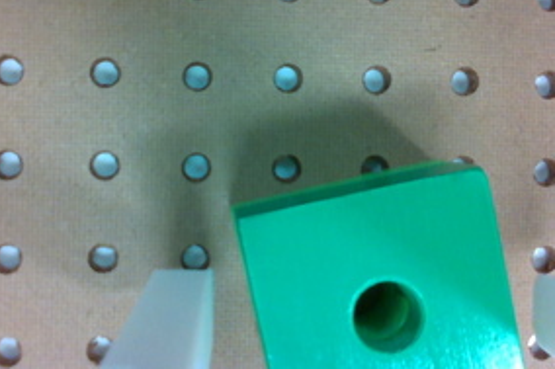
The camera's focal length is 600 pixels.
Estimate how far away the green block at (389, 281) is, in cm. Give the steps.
Actual span ≈ 5.9 cm
Edge pixels: (254, 308), (503, 260)
Apparent span = √((503 - 254)² + (308 - 260)²) = 254 px
Distance from the camera = focal length · actual span / apparent span = 600 · 5.9 / 254 = 13.9 cm
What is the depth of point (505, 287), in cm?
14.2
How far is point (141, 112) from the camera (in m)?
0.17
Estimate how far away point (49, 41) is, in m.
0.16
